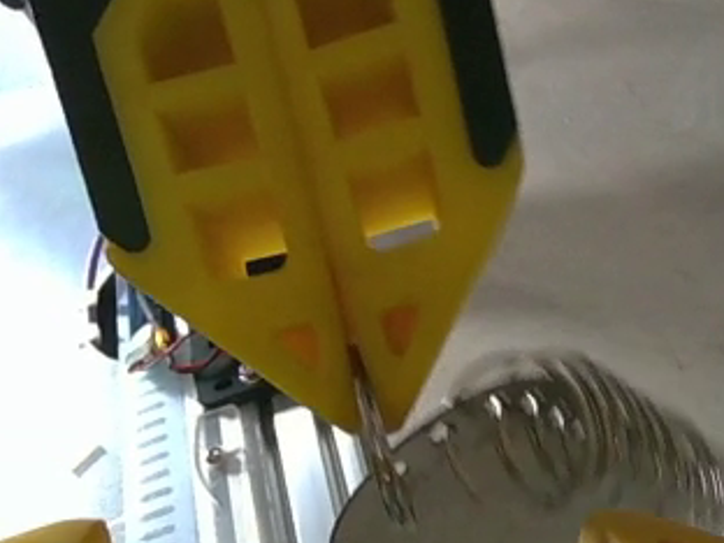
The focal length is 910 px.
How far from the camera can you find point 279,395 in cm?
49.3

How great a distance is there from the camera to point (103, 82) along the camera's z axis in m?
0.100

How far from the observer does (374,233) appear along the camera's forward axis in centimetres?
10.9

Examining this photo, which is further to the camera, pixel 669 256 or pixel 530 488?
pixel 669 256

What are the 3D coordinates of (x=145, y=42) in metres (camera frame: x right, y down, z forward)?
(-0.024, -0.026, 0.100)

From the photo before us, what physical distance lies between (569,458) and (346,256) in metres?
0.043

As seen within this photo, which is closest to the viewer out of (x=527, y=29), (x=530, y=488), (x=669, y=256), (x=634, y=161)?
(x=530, y=488)

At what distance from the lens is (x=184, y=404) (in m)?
0.508

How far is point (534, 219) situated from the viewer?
0.517m

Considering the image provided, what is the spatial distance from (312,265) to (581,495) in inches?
1.98

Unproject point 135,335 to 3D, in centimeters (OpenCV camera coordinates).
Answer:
(-13.8, 3.9, 55.4)

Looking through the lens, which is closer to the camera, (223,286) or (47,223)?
(223,286)

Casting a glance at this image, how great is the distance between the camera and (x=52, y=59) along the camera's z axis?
100mm

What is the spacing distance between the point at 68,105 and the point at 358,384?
0.046 meters

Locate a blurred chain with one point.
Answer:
[618,418]

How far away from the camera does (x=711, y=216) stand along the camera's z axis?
0.484 meters

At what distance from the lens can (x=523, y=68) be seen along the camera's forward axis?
601 millimetres

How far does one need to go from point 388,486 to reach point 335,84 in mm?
50
